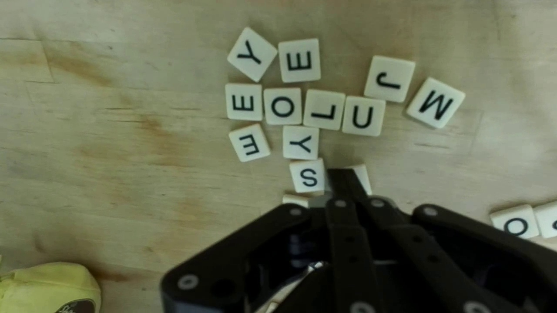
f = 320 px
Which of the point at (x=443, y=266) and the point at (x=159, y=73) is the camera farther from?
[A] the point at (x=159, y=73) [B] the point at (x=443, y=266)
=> A
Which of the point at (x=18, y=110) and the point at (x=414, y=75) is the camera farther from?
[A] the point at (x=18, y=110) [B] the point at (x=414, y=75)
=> A
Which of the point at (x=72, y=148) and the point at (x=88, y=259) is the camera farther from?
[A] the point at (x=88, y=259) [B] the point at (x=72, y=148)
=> A
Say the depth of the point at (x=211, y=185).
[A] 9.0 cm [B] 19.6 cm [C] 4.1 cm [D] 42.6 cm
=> B
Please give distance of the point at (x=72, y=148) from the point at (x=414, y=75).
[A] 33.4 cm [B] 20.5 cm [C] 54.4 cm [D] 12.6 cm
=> B
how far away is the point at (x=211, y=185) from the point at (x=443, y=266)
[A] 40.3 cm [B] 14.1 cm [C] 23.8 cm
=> B
